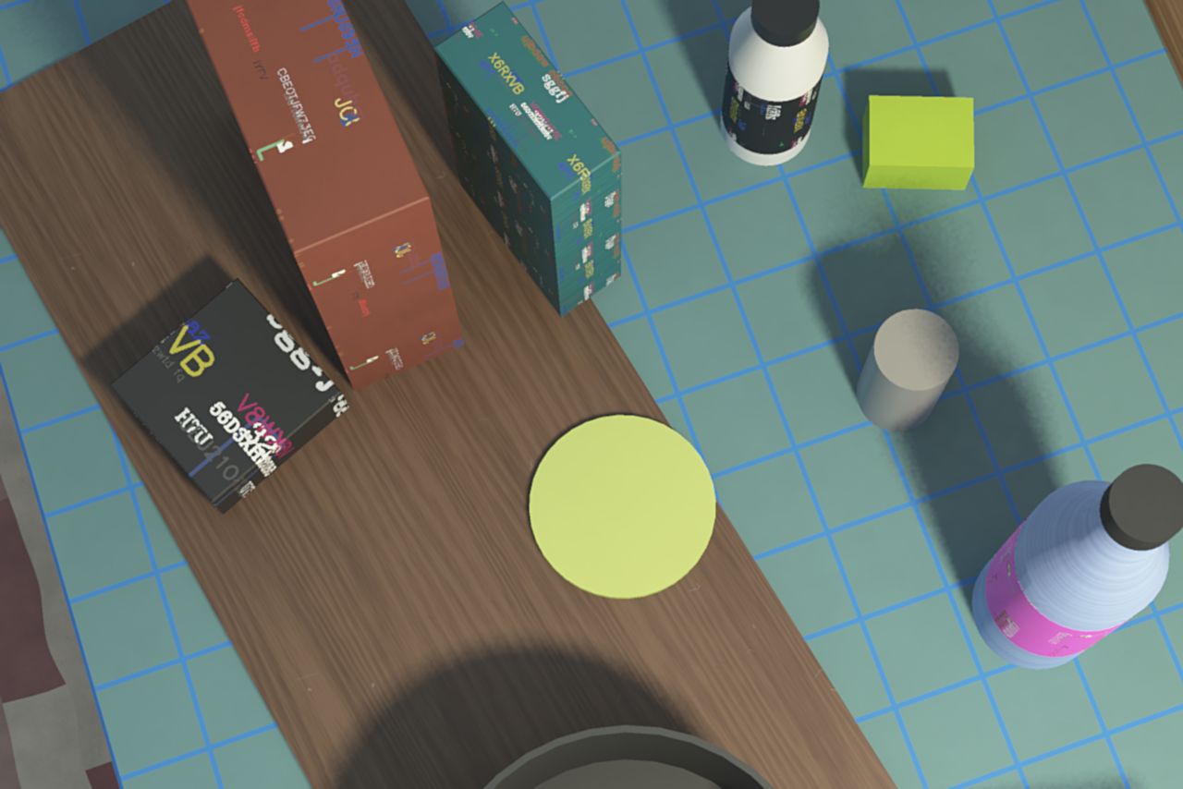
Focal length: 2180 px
Looking at this photo, what's the depth of the bottle @ (1079, 566)? Round it.

Its depth is about 34 inches.

How far away from the viewer does the block @ (918, 142) sit? Round it.

That's 42 inches.

depth of the box @ (230, 395)
Round it.

Around 41 inches.

Depth estimate for pixel (685, 189), please. Round it.

About 43 inches.

Say the depth of pixel (184, 326). Round it.

The camera is 41 inches from pixel (184, 326).

pixel (519, 763) or pixel (1099, 370) nearer to camera

Pixel (519, 763) is closer to the camera.

Let me know the depth of pixel (467, 503). Round it.

41 inches or so.

